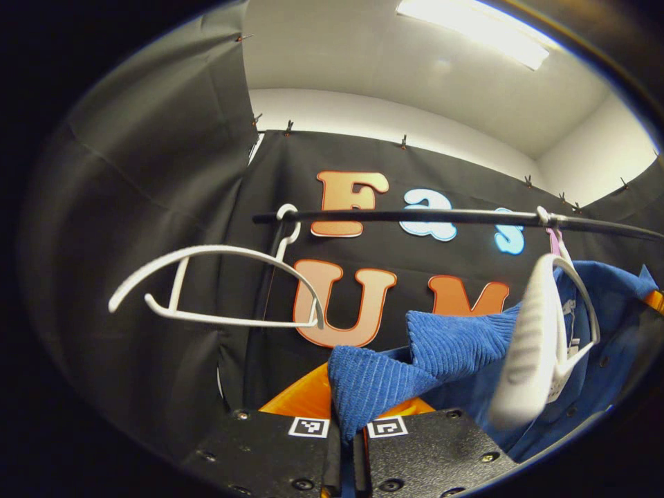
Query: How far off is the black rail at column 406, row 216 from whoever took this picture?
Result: 24.7 cm.
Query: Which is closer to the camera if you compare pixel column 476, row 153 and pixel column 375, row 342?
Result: Pixel column 375, row 342.
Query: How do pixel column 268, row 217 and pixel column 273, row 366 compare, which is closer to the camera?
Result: Pixel column 268, row 217.
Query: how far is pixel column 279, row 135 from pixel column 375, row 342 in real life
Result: 113.6 cm.
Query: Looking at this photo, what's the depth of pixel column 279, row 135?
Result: 98.5 cm.
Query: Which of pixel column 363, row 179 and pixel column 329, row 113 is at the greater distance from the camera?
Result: Pixel column 329, row 113.
